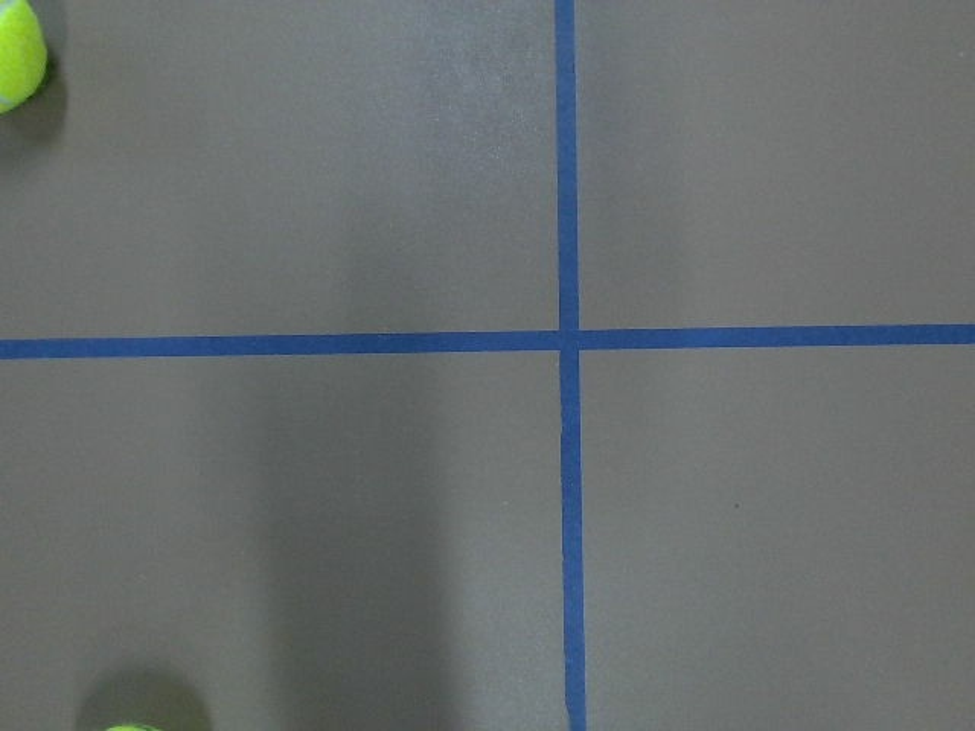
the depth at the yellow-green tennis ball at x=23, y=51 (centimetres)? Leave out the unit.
32.8
